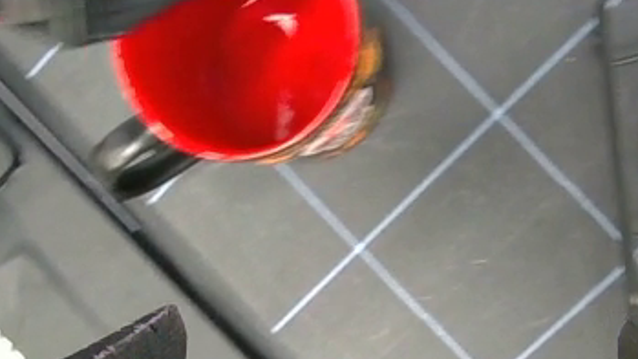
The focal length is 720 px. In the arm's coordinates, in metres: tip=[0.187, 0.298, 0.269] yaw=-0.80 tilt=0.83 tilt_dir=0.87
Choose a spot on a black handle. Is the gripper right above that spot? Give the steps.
Black handle: at (136, 162)
Where the gripper would land: (458, 248)
Error right in the image ~ -0.141 m
Error up in the image ~ 0.042 m
Image right, in the arm's axes = (cos(yaw), sin(yaw)) = (cos(-0.80), sin(-0.80)) = (0.697, -0.717)
Image up, in the arm's axes = (-sin(yaw), cos(yaw)) = (0.717, 0.697)
Move = error right * image right + error up * image up = -0.141 * (0.697, -0.717) + 0.042 * (0.717, 0.697) = (-0.068, 0.130) m
Goal = tip + move = (0.187, 0.298) + (-0.068, 0.130) = (0.119, 0.428) m
Length of the move = sqrt((-0.068)**2 + 0.130**2) = 0.147 m
Lined up (within 0.02 m)? 0.147 >= 0.02, so no
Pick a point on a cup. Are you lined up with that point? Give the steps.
Cup: at (260, 66)
Where the gripper would land: (458, 248)
Error right in the image ~ -0.099 m
Error up in the image ~ 0.093 m
Image right, in the arm's axes = (cos(yaw), sin(yaw)) = (cos(-0.80), sin(-0.80)) = (0.697, -0.717)
Image up, in the arm's axes = (-sin(yaw), cos(yaw)) = (0.717, 0.697)
Move = error right * image right + error up * image up = -0.099 * (0.697, -0.717) + 0.093 * (0.717, 0.697) = (-0.002, 0.136) m
Goal = tip + move = (0.187, 0.298) + (-0.002, 0.136) = (0.185, 0.434) m
Length of the move = sqrt((-0.002)**2 + 0.136**2) = 0.136 m
Lined up (within 0.02 m)? 0.136 >= 0.02, so no
